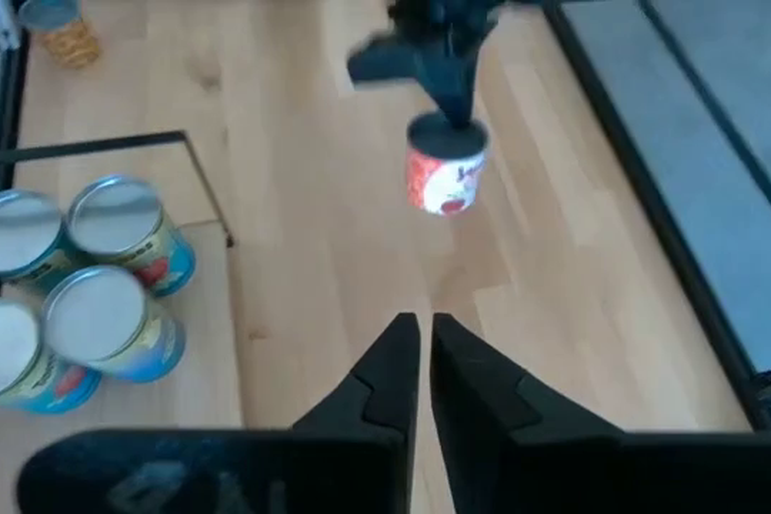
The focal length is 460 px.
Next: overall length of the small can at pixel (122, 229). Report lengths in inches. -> 4.4 in
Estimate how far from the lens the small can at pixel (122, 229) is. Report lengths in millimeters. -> 348 mm
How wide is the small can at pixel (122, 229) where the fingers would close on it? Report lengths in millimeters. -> 57 mm
